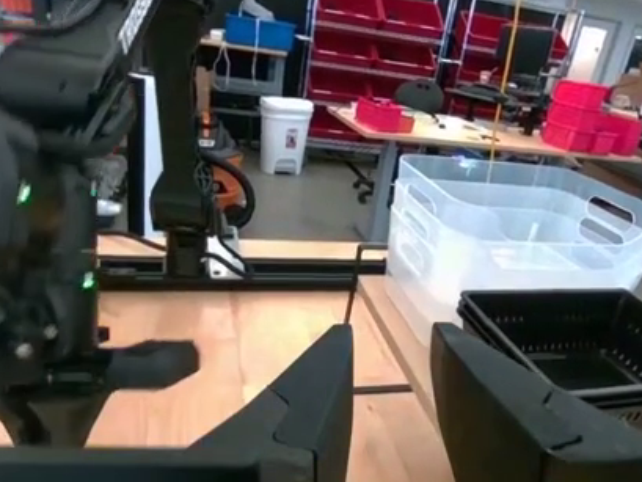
**Say whether the black basket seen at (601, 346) is left of the gripper. (yes/no)**
No.

**how far till the fingertips are even with the black basket**
Approximately 24.7 cm.

